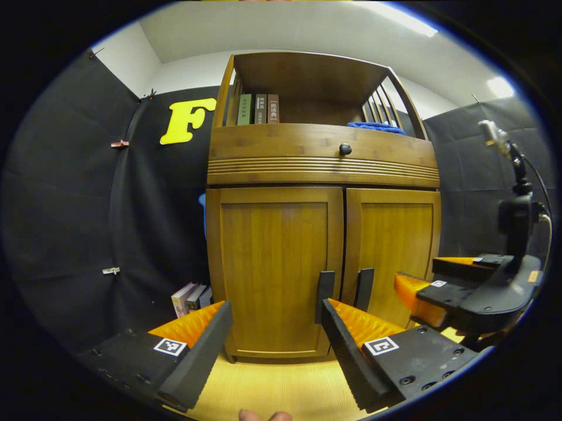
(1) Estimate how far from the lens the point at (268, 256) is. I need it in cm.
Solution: 37.7 cm
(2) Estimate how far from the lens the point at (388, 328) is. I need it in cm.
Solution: 8.0 cm
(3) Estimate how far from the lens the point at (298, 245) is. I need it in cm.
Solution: 37.7 cm
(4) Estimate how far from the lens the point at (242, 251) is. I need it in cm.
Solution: 37.5 cm
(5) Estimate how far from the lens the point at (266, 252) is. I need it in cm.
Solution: 37.7 cm
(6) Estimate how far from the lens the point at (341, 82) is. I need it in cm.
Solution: 60.0 cm
